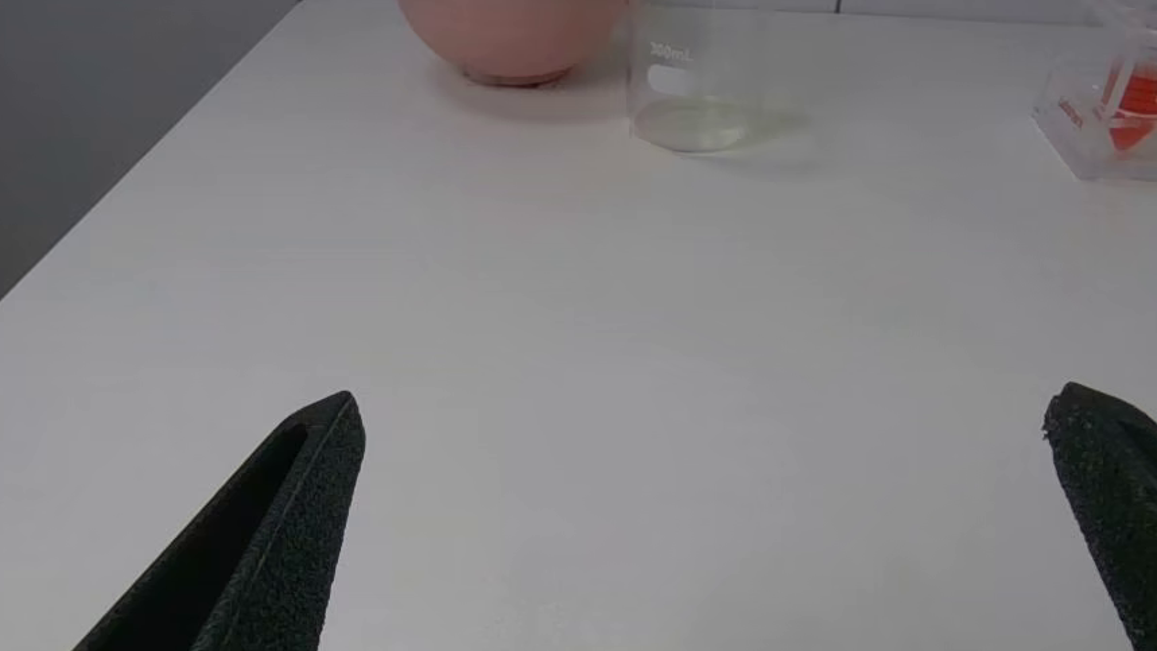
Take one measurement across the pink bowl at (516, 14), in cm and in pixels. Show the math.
True size ≈ 12.0 cm
Edge pixels: (410, 26), (617, 26)
Size in pixels = 617 - 410 = 207 px
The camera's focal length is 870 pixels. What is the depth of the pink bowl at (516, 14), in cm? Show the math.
Distance from the camera = focal length × true size / size in pixels = 870 × 12.0 / 207 = 50.4 cm
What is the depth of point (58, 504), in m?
0.28
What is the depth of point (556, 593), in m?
0.26
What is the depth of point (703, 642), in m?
0.24
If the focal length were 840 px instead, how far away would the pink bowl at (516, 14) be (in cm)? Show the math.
Distance from the camera = focal length × true size / size in pixels = 840 × 12.0 / 207 = 48.7 cm
